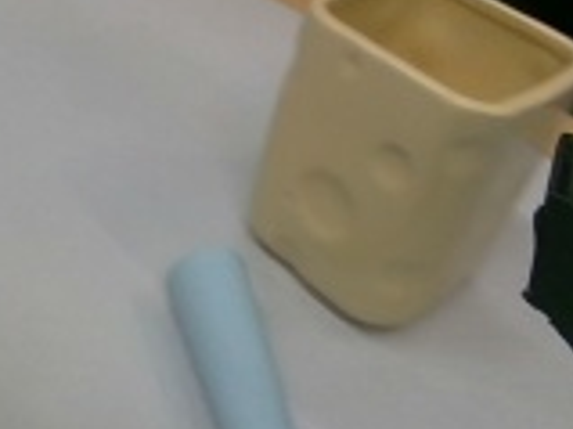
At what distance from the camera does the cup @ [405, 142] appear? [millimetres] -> The depth is 264 mm.
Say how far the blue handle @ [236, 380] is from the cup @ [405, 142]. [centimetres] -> They're about 9.5 cm apart.
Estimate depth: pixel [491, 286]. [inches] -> 14.2 in.
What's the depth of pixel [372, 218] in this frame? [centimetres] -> I'd estimate 28.6 cm.
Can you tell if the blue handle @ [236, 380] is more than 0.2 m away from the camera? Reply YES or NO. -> YES.
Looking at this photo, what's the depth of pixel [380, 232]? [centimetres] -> About 28.6 cm from the camera.
